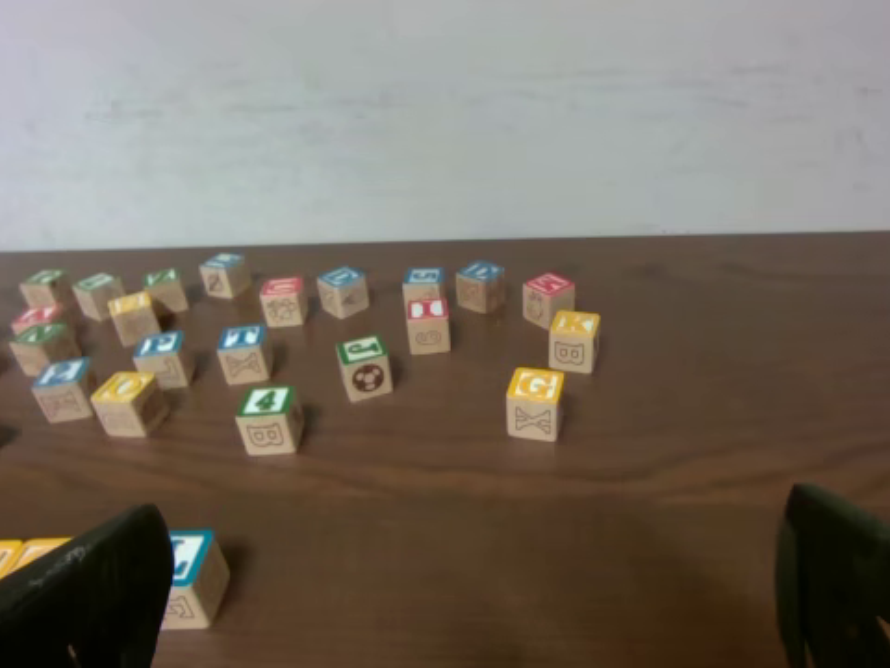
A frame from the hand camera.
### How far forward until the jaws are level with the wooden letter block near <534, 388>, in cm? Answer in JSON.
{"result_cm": 23.1}

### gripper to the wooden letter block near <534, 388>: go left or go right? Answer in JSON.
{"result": "right"}

